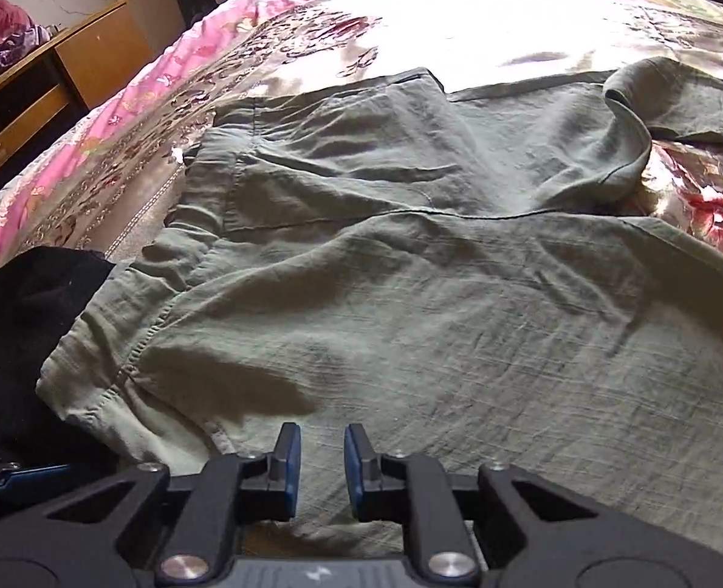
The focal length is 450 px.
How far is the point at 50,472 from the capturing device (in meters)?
0.166

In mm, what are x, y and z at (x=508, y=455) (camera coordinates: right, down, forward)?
(65, 68, 180)

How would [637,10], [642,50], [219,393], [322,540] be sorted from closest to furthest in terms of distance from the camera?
[322,540] → [219,393] → [642,50] → [637,10]

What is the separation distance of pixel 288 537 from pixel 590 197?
0.252m

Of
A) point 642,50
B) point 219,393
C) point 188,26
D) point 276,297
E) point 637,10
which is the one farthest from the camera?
point 188,26

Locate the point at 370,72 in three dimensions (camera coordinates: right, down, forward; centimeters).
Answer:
(1.4, -24.2, 45.3)

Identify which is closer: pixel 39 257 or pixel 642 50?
pixel 39 257

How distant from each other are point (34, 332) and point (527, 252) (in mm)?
295

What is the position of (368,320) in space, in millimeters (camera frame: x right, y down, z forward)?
(4, 13, 228)

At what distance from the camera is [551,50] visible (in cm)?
44.5

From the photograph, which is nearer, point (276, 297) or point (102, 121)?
point (276, 297)

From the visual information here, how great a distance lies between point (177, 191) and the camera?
35.6 centimetres

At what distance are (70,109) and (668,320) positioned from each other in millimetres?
1349

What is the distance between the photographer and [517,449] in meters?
0.181

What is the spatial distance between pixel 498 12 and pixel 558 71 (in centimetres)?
24.7

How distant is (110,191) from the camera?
1.264ft

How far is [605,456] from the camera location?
166 millimetres

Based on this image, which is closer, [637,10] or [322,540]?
[322,540]

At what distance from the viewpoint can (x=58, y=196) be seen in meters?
0.444

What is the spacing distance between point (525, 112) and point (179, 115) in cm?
38.8

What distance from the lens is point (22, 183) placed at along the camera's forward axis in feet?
1.717

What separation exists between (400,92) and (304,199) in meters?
0.151

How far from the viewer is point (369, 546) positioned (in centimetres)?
15.8
